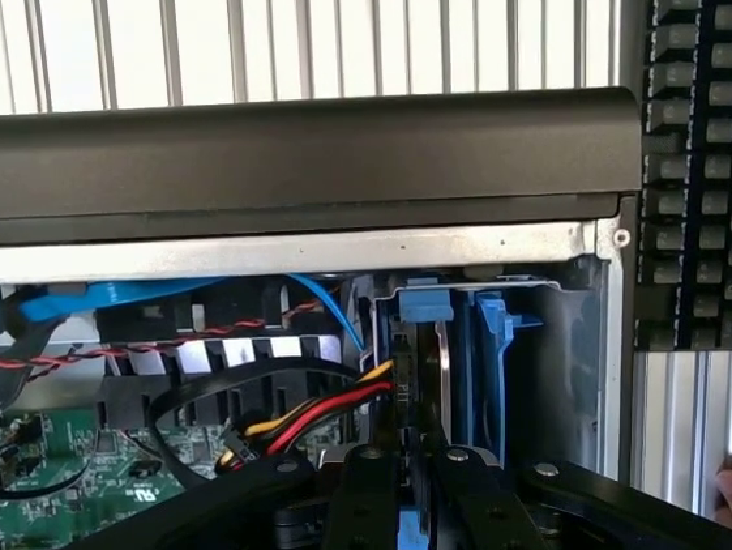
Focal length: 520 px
The keyboard @ (718, 153) vs the open computer case @ (285, 153), which is nearer the lens?
Answer:
The open computer case
Can you tell how far the disk @ (424, 308) is from the camera?
Answer:
158 millimetres
Does the gap between the lens and the point at (78, 80) exceed 140 millimetres? Yes or no?
Answer:
Yes
Please tell me the depth of the point at (332, 538) as seen from the camera.
Answer:
75 millimetres
Can you tell how much farther the camera is from the point at (690, 429) than from the point at (48, 267)?
Answer:
189 millimetres
